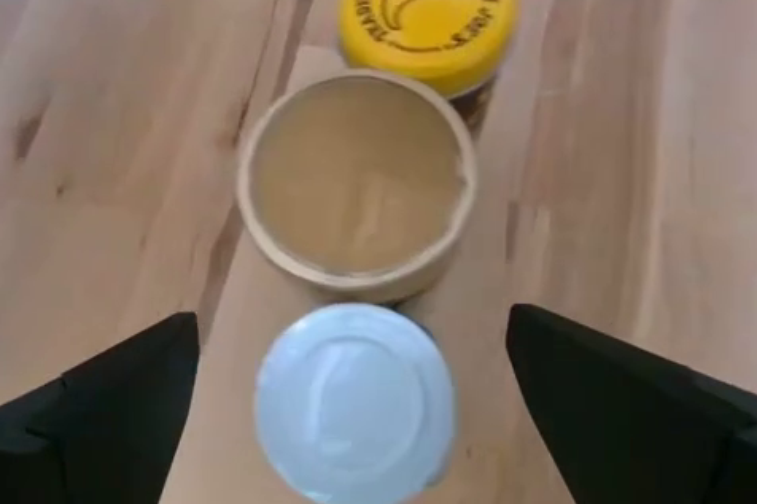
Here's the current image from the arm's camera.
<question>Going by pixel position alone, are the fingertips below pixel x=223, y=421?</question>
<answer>No.</answer>
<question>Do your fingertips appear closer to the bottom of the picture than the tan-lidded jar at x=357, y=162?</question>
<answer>Yes.</answer>
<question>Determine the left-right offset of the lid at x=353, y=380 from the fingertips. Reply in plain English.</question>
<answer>Relative to the jaws, the side-to-side position of the lid at x=353, y=380 is 0.001 metres to the right.</answer>
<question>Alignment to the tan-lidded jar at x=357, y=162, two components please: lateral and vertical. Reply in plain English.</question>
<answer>To aim the arm at the tan-lidded jar at x=357, y=162, jog it 0.003 metres to the right and 0.031 metres up.</answer>
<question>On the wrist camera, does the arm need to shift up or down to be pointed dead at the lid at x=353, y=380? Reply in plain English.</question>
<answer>To point right at the lid at x=353, y=380, the image-frame shift for the gripper is down.</answer>
